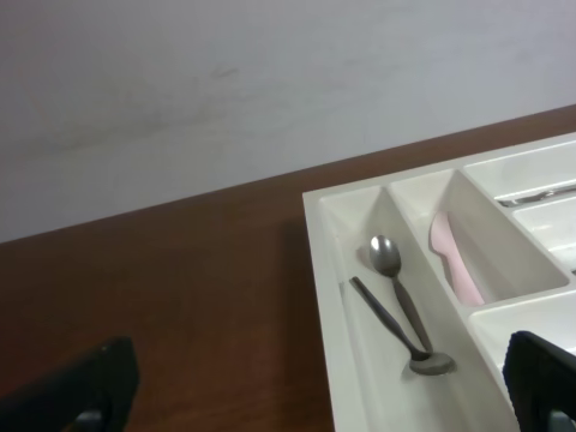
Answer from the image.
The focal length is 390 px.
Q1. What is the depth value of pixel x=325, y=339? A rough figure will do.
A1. Around 10 in

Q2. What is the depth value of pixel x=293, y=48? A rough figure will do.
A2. Around 22 in

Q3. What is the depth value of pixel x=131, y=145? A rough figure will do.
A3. Around 24 in

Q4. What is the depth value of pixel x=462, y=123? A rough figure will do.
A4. Around 24 in

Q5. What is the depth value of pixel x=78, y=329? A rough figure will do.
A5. Around 17 in

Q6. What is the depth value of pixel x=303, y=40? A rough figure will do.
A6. Around 22 in

